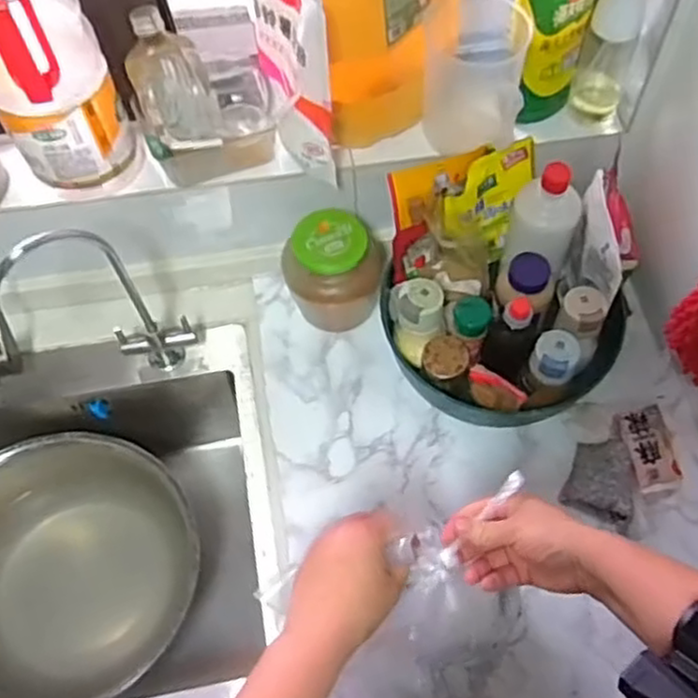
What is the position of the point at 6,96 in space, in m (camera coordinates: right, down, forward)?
(-0.310, -0.229, 0.724)

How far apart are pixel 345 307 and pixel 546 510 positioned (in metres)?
0.373

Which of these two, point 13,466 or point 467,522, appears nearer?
point 467,522

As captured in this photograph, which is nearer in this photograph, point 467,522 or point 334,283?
point 467,522

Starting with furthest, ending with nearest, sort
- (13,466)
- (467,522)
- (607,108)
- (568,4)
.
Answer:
(13,466) > (607,108) > (568,4) > (467,522)

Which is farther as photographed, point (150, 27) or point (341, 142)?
point (341, 142)

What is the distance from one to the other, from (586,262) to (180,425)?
1.820 feet

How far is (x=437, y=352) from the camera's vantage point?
2.575 feet

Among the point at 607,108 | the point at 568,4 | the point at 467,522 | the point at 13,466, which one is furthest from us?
the point at 13,466

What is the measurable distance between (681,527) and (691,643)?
33.6 cm

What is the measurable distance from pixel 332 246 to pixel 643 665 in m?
0.528

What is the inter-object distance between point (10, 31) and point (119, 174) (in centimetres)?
17.7

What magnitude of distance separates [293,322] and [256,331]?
0.155 feet

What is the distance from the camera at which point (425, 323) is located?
77.7cm

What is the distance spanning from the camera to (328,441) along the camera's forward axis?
84.1 cm

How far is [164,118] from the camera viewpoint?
76.4cm

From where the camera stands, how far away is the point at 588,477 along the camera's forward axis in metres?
0.792

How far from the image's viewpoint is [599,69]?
864 millimetres

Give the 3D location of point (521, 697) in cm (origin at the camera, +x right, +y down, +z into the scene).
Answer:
(17.6, 35.6, 70.0)

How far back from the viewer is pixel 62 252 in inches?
36.58

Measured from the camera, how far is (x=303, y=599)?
51.7cm

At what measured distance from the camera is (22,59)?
68.1 cm

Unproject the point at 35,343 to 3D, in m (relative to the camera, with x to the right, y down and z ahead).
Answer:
(-0.373, -0.003, 0.924)
